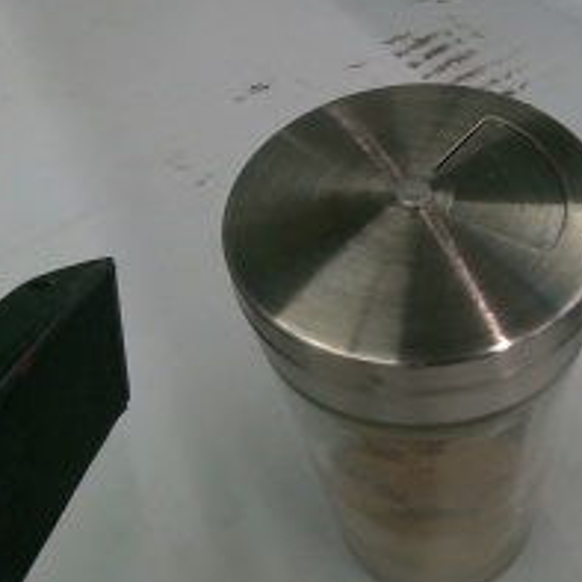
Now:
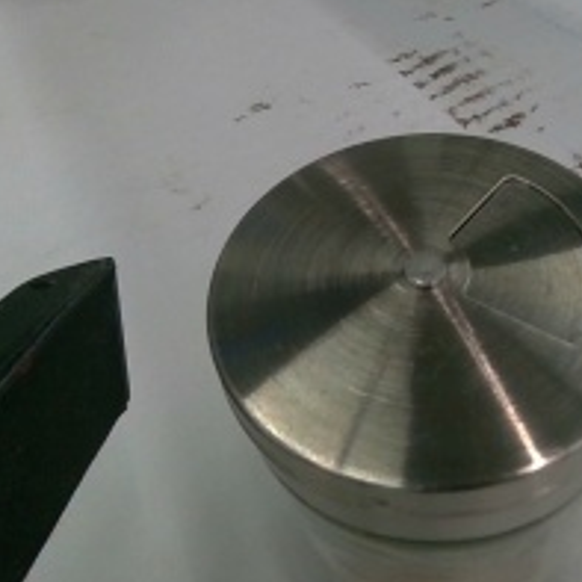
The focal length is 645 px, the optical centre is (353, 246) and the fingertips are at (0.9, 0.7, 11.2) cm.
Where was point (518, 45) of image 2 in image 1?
[508, 27]
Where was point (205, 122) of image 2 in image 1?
[206, 103]
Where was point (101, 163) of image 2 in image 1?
[107, 143]
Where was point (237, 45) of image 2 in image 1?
[236, 30]
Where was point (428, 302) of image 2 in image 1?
[416, 219]
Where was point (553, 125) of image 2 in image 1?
[541, 101]
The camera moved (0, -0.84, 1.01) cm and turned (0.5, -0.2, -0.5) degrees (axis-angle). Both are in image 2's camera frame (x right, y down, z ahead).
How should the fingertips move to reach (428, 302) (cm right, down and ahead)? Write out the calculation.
Match in image 1: (416, 219)
Lens distortion: small
With the camera's turn undone = (416, 219) rotated by (-0.5, 0.2, 0.5) degrees = (418, 225)
Shift in y = 225 - 302 = -77 px
Pixels from centre = 225 - 246 = -21 px
Depth = (focal length * move down - pixels from centre * move ahead) / shift = (645 * (-0.84) - (-21) * 1.01) / (-77) = (-541.8 - (-21.21)) / (-77) = -520.59 / (-77) = 6.8 cm
Right of the camera = (x - centre x) * depth / focal length = (428 - 353) * 6.8 / 645 = 0.8 cm
Down from the camera = (y - centre y) * depth / focal length = (302 - 246) * 6.8 / 645 = 0.6 cm
Offset = (right, down, depth) - fingertips = (0.8, 0.6, 6.8) - (0.9, 0.7, 11.2) = (-0.1, -0.1, -4.4) cm
If I closed now, would that point be between the fingertips? maybe
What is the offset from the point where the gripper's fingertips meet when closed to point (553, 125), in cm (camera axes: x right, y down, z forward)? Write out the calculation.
Match in image 1: (541, 101)
Lens distortion: small
With the camera's turn undone = (541, 101) rotated by (-0.5, 0.2, 0.5) degrees = (544, 108)
Shift in y = 108 - 125 = -17 px
Pixels from centre = 108 - 246 = -138 px
Depth = (focal length * move down - pixels from centre * move ahead) / shift = (645 * (-0.84) - (-138) * 1.01) / (-17) = (-541.8 - (-139.38)) / (-17) = -402.42 / (-17) = 23.7 cm
Right of the camera = (x - centre x) * depth / focal length = (553 - 353) * 23.7 / 645 = 7.3 cm
Down from the camera = (y - centre y) * depth / focal length = (125 - 246) * 23.7 / 645 = -4.4 cm
Offset = (right, down, depth) - fingertips = (7.3, -4.4, 23.7) - (0.9, 0.7, 11.2) = (6.4, -5.1, 12.5) cm
If I closed now, would that point be between the fingertips? no
